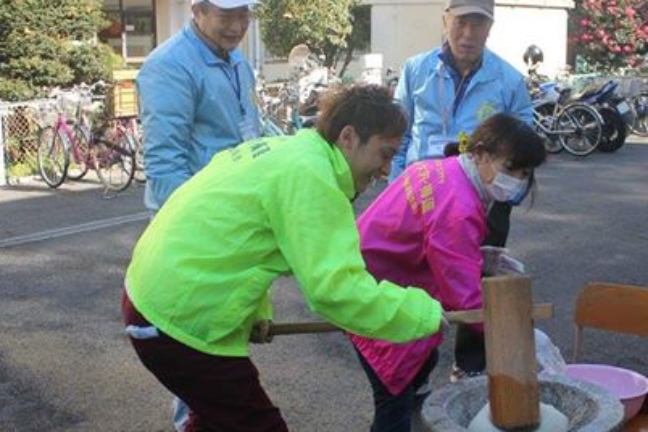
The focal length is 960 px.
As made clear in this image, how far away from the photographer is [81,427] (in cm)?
443

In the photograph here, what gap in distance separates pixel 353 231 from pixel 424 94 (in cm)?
195

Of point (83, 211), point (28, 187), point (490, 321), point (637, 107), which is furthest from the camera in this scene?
point (637, 107)

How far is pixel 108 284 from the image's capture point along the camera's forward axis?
6997mm

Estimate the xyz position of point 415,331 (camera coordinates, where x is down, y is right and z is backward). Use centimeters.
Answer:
(30, 24, -251)

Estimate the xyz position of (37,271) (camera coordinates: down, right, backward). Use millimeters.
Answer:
(413, -2121, -7427)

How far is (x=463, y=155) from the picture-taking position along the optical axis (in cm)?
317

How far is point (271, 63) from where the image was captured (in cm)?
2388

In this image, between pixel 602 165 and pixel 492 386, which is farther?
pixel 602 165

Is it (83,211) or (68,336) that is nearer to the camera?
(68,336)

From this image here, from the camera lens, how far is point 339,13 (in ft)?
74.3

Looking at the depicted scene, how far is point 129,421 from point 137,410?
13 centimetres

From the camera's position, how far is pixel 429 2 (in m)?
20.9

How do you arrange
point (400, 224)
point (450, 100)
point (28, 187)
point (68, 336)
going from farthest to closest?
point (28, 187) → point (68, 336) → point (450, 100) → point (400, 224)

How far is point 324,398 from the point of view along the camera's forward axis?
4640 mm

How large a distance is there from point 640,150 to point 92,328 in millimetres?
10310

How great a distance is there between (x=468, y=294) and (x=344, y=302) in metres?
0.69

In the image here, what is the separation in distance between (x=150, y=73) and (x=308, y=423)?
1.69 meters

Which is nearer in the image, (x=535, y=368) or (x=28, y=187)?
(x=535, y=368)

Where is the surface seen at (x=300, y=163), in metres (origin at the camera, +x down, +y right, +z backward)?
(-0.14, -0.06, -2.53)

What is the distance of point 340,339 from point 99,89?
818 cm

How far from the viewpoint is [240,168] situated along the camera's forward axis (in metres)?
2.61

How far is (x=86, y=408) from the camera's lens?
15.3 ft
